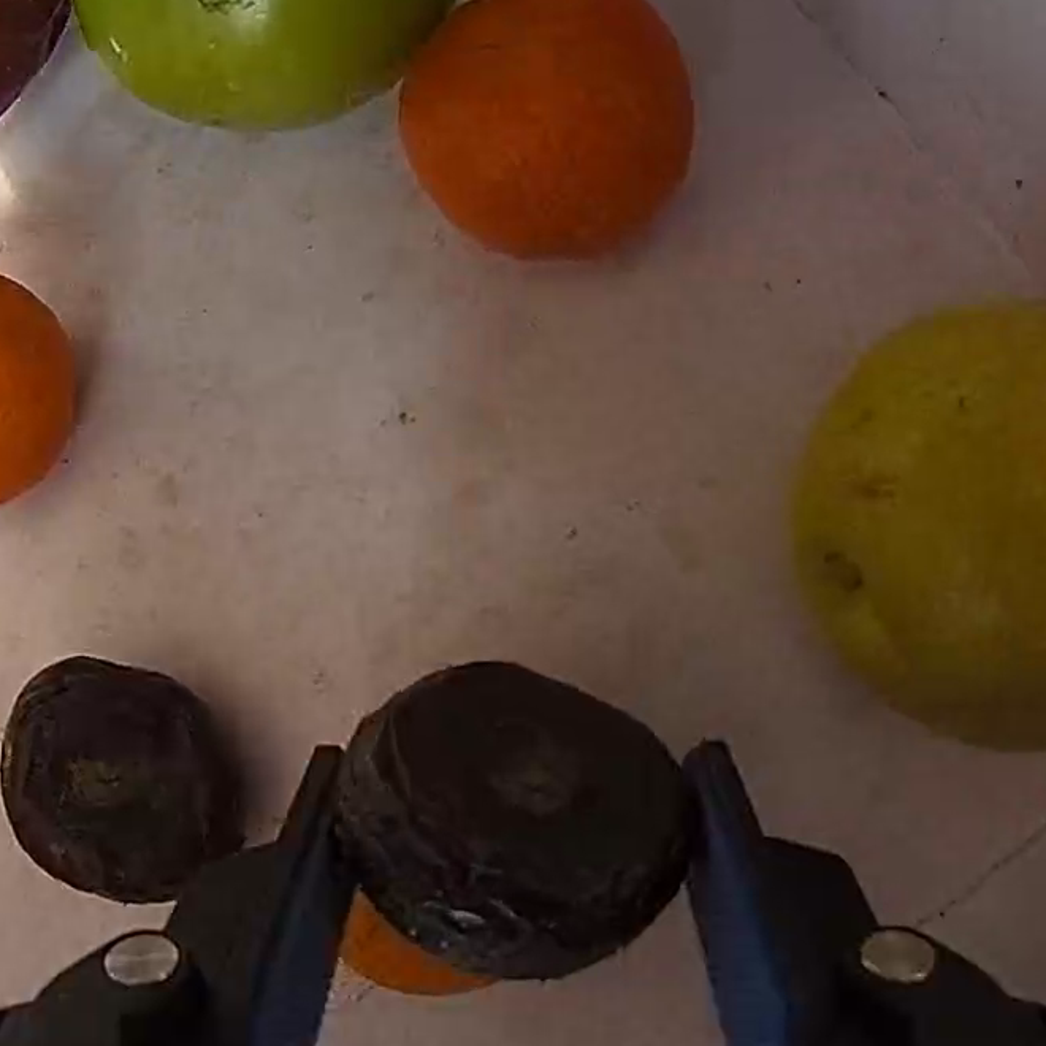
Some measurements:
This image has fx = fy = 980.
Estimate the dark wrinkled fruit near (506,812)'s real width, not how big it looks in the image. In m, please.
0.037m.

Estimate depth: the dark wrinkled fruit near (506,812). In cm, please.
9.8cm.

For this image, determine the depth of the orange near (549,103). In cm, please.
11.9cm.

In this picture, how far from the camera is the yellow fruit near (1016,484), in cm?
9.1cm.

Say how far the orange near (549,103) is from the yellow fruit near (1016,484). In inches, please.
2.9in.

